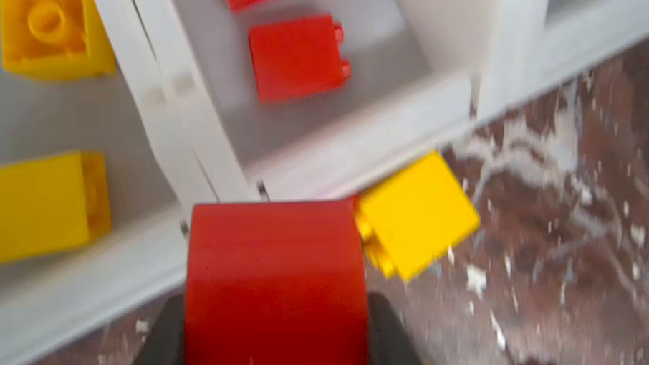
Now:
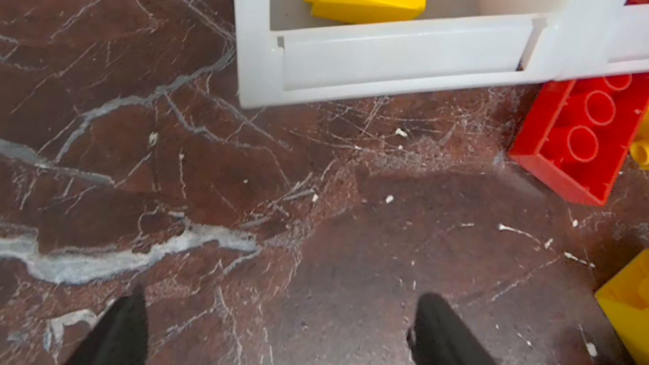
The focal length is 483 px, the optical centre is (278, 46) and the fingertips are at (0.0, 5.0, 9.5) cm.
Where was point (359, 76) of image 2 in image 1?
[33, 339]
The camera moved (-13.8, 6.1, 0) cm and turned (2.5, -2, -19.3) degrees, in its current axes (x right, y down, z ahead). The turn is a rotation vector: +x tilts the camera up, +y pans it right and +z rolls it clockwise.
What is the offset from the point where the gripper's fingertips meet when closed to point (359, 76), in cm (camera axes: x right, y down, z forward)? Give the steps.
Match in image 1: (33, 339)
Lens distortion: small
Corrected for the turn = (33, 339) rotated by (-2.5, 2, 19.3) degrees = (-38, 266)
Disparity in x = -38 - 359 = -397 px
Pixels from centre = -38 - 278 = -316 px
Depth = (focal length * move right - pixels from centre * move ahead) / disparity = (483 * (-13.8) - (-316) * 0) / (-397) = (-6665.4 - 0) / (-397) = -6665.4 / (-397) = 16.8 cm
Right of the camera = (x - centre x) * depth / focal length = (359 - 278) * 16.8 / 483 = 2.8 cm
Down from the camera = (y - centre y) * depth / focal length = (76 - 46) * 16.8 / 483 = 1.0 cm
From the fingertips = (right, down, depth) - fingertips = (2.8, 1.0, 16.8) - (0.0, 5.0, 9.5) = (2.8, -4.0, 7.3) cm
Would the fingertips close on that exact spot? no
